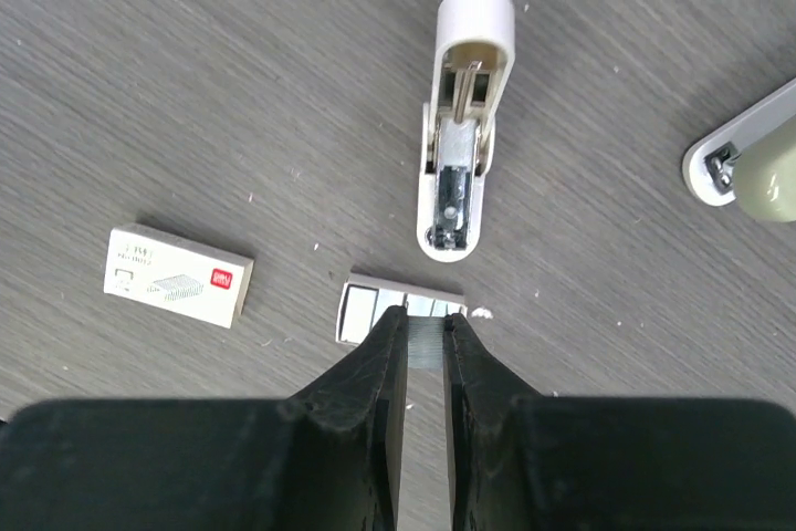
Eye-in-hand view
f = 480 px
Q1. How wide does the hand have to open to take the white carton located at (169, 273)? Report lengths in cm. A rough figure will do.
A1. To grasp the white carton located at (169, 273), the gripper must open about 3 cm.

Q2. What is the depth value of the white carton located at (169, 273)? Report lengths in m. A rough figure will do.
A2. Looking through the camera, the white carton located at (169, 273) is about 0.20 m away.

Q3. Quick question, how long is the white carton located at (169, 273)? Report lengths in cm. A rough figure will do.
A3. In real life, the white carton located at (169, 273) is about 6 cm long.

